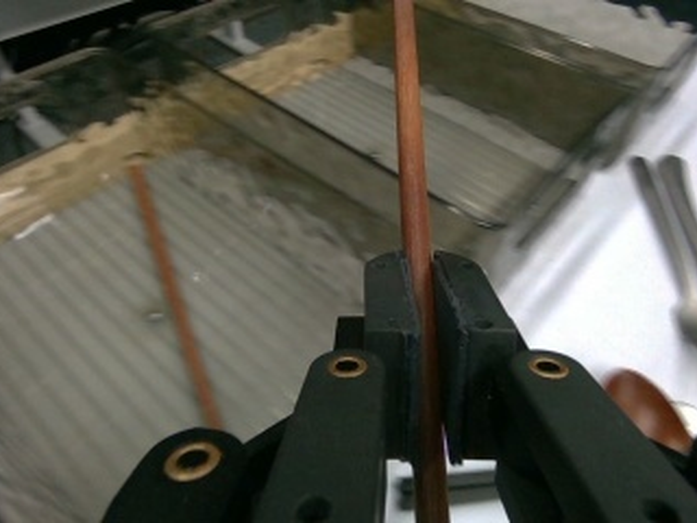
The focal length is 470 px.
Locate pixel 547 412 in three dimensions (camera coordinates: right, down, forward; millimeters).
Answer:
(26, 20, 60)

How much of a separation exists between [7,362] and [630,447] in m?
0.276

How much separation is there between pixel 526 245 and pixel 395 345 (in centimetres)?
20.2

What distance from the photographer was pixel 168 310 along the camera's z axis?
25.7 centimetres

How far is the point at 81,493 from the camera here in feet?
0.663

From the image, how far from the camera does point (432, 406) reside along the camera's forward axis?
0.087 metres

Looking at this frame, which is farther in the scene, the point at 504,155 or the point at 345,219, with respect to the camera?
the point at 504,155

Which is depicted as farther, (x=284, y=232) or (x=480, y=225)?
(x=284, y=232)

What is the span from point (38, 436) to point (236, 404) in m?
0.087

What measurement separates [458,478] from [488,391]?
135 mm

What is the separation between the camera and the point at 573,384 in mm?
66

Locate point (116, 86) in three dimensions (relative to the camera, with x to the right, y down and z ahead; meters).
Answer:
(-0.143, -0.108, 0.299)

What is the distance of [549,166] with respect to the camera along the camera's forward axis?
0.328m

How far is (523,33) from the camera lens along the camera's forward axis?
0.306 meters

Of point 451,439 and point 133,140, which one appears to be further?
point 133,140

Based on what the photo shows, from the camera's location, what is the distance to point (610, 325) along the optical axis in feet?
0.817

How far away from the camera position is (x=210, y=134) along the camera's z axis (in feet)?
0.839

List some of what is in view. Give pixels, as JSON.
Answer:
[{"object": "brown chopstick", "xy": [414, 205]}]
